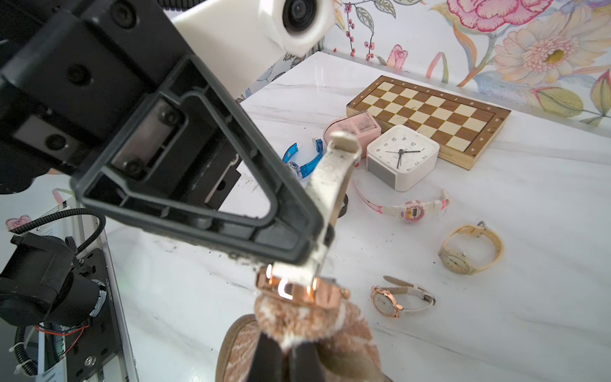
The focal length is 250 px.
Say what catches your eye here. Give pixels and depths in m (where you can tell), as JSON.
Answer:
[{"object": "stripy cloth", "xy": [306, 324], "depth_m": 0.075}, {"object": "watch", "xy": [299, 292]}]

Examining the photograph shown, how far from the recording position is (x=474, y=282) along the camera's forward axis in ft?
1.044

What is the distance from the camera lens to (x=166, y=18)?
0.073 meters

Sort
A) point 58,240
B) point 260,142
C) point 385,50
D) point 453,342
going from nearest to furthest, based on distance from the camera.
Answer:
point 260,142, point 453,342, point 58,240, point 385,50

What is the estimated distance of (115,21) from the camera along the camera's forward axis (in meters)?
0.064

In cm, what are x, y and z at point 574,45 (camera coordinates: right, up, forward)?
(41.2, 21.1, 41.4)

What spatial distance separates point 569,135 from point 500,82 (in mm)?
148

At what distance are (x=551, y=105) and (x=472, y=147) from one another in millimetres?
206

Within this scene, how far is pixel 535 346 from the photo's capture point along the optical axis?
0.277 m

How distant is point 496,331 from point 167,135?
14.18 inches

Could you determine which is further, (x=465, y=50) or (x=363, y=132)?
(x=465, y=50)

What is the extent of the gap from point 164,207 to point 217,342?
0.306 meters

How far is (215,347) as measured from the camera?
1.033 ft

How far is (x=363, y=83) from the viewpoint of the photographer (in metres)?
0.606

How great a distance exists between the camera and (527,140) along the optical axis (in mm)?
427

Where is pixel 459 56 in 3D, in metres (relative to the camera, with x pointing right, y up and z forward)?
(0.315, 0.262, 0.533)

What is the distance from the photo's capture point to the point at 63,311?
1.017ft

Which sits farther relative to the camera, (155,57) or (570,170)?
(570,170)
